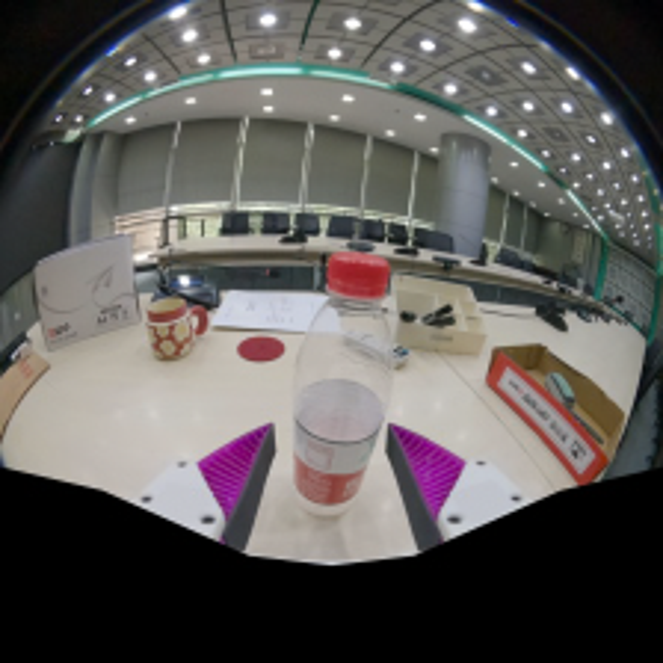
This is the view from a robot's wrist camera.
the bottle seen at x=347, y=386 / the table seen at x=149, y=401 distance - 32.8 centimetres
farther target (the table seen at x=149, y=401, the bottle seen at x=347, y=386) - the table
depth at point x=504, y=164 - 361.9 centimetres
